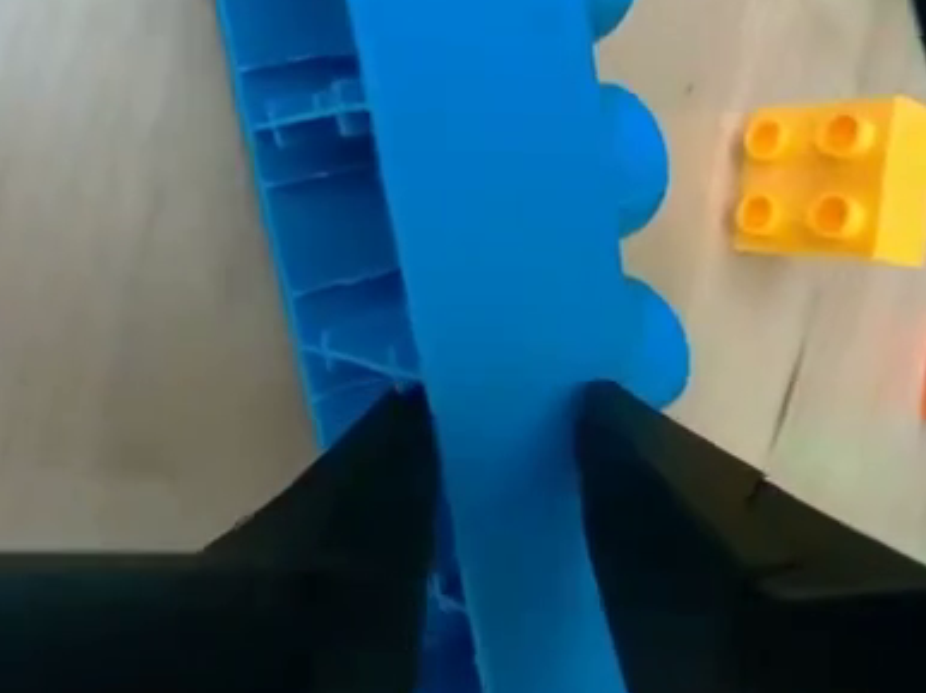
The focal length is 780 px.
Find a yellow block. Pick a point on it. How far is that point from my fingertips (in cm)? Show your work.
Where the fingertips would meet: pixel (487, 420), depth: about 11.0 cm
Yellow block: pixel (843, 157), depth: about 15.0 cm
Forward = object depth - fingertip depth = 15.0 - 11.0 = 4.0 cm
Right of the fingertips: about 7.3 cm
Down from the fingertips: about -4.4 cm
Straight-line distance = sqrt(forward^2 + right^2 + down^2) = sqrt(4.0^2 + 7.3^2 + (-4.4)^2) = 9.4 cm
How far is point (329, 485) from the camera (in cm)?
7.2
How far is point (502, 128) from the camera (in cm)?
8.7
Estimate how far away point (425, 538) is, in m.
0.084
